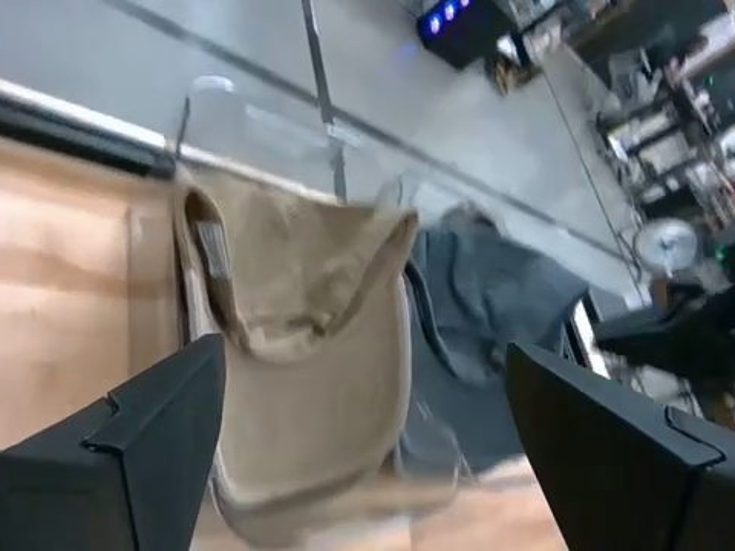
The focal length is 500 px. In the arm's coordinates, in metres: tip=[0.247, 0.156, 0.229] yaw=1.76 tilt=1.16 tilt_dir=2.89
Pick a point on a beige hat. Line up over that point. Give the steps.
Beige hat: pixel (296, 257)
Going straight down, the gripper lands at: (31, 516)
Gap right in the image ~ 0.118 m
Gap up in the image ~ 0.202 m
Image right, in the arm's axes = (cos(yaw), sin(yaw)) = (cos(1.76), sin(1.76)) = (-0.188, 0.982)
Image up, in the arm's axes = (-sin(yaw), cos(yaw)) = (-0.982, -0.188)
Move = gap right * image right + gap up * image up = 0.118 * (-0.188, 0.982) + 0.202 * (-0.982, -0.188) = (-0.221, 0.078) m
Goal = tip + move = (0.247, 0.156) + (-0.221, 0.078) = (0.026, 0.234) m
Length of the move = sqrt((-0.221)**2 + 0.078**2) = 0.234 m
Lined up before moving (within 0.02 m)? 0.234 >= 0.02, so no
